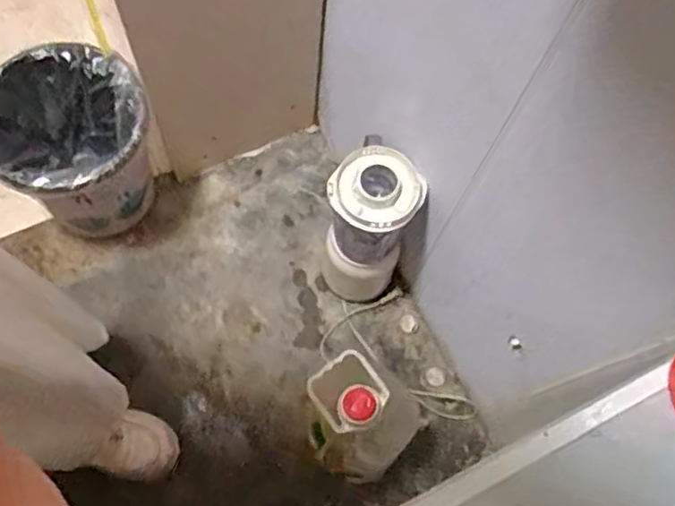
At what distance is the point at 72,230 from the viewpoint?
1.178 m

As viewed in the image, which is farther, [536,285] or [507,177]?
[536,285]

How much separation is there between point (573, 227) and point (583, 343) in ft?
0.690

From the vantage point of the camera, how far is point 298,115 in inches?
48.51

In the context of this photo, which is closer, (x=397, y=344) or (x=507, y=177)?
(x=507, y=177)

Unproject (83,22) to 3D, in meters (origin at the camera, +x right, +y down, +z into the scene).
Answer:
(-0.529, -0.480, 1.380)

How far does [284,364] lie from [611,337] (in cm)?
53.2

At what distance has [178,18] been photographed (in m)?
1.114

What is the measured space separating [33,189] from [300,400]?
0.543 m

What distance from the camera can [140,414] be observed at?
111.1 cm

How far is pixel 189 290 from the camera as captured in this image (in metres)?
1.240

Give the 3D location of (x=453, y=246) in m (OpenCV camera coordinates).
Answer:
(0.184, -0.010, 1.072)

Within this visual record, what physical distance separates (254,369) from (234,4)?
0.611 meters

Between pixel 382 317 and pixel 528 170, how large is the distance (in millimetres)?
432

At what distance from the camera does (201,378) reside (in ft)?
3.865

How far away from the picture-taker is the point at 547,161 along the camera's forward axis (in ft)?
2.802

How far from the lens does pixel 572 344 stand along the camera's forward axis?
3.425ft

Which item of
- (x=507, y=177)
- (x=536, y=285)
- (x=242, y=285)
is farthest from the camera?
(x=242, y=285)

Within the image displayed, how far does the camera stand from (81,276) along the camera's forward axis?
1.171 m

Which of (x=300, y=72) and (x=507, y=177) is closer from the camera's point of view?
(x=507, y=177)

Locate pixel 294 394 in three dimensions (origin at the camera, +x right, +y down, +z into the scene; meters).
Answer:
(-0.073, 0.243, 1.156)

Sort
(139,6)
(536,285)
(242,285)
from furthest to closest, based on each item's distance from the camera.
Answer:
(242,285) → (139,6) → (536,285)

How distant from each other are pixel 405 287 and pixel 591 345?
12.76 inches
